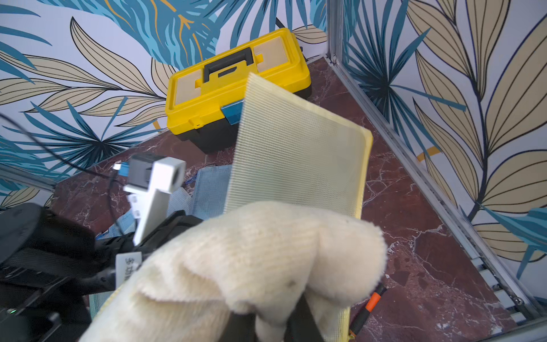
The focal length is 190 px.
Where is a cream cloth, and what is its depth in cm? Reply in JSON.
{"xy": [257, 254], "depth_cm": 7.1}
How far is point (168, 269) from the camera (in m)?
0.081
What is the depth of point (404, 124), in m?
0.466
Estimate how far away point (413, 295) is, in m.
0.340
